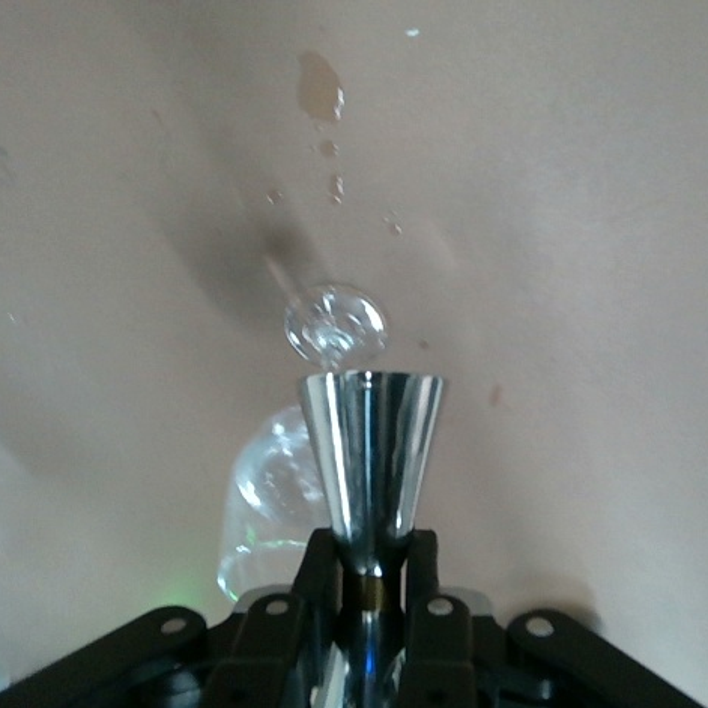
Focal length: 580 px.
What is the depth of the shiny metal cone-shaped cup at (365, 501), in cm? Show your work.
True size ≈ 5.4 cm
Opposite edges: (362, 575), (373, 371)
Size in the image = √((373 - 362)² + (575 - 371)²) = 204 px
Depth = focal length · true size / size in the image = 580 · 5.4 / 204 = 15.4 cm
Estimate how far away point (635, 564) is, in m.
0.584
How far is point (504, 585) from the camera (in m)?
0.610
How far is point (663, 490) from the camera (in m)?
0.512
